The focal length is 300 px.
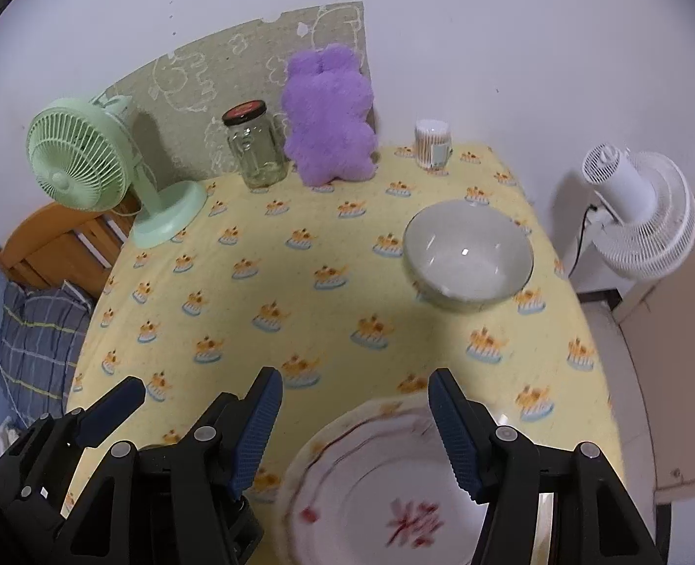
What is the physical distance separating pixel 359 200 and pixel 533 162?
0.41m

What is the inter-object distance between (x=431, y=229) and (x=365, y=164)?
0.19 m

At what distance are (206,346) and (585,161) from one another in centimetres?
68.0

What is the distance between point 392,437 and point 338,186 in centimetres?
36.8

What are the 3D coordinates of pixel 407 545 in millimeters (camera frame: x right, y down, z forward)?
(44, 194, 158)

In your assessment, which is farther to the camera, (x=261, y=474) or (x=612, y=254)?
(x=612, y=254)

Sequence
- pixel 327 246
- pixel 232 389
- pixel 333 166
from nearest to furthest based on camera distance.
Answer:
pixel 232 389, pixel 327 246, pixel 333 166

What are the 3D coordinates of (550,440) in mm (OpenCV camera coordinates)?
(186, 143, 203)

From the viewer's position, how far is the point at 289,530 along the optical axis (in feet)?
0.52

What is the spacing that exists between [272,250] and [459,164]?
1.093ft

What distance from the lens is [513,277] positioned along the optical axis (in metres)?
0.25

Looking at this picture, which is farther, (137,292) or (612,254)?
(612,254)

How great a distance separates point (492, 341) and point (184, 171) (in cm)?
62.0

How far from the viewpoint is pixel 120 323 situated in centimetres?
35.5

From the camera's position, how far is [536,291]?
0.978 ft

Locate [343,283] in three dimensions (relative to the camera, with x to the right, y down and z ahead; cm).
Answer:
(-0.5, 0.1, 34.0)

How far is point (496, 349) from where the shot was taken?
0.27 meters

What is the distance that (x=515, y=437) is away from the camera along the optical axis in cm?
6.8

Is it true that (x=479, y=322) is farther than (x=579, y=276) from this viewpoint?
No

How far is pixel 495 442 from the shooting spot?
0.07 metres

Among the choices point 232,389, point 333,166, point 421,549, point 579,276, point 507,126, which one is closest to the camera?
point 421,549

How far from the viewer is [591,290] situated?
0.93m

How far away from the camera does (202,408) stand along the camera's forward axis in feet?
0.89
